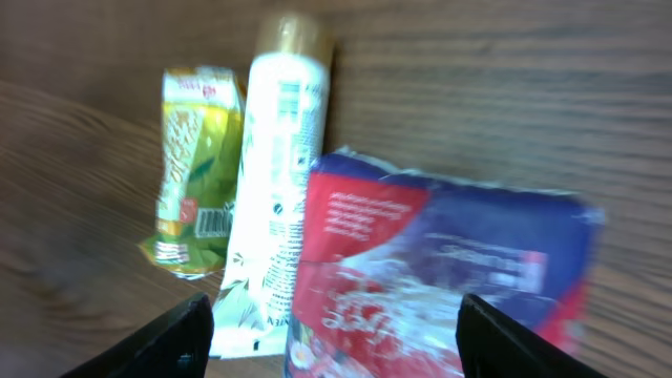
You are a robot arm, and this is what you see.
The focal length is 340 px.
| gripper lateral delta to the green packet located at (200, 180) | Left 8.2 cm |
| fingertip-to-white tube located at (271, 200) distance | 10.6 cm |
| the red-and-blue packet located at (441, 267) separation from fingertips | 6.8 cm |
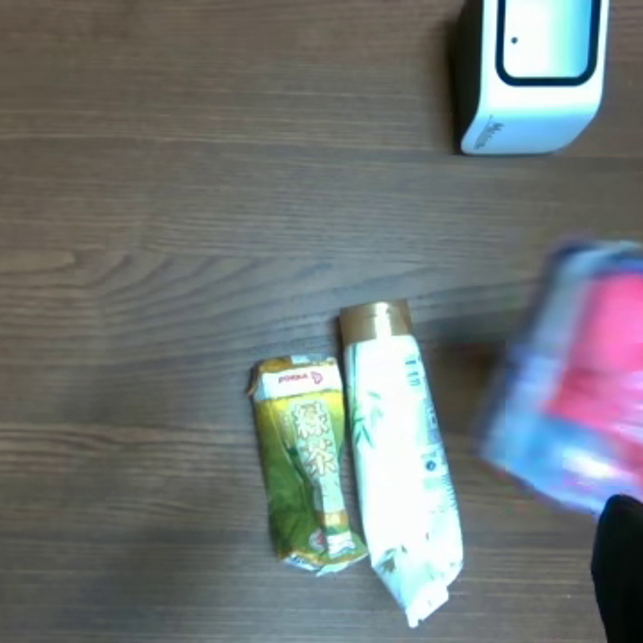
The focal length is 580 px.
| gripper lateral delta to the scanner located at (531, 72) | Right 17.2 cm |
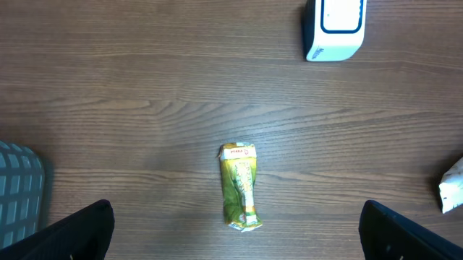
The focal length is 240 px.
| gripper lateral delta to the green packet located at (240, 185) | Right 1.2 cm |
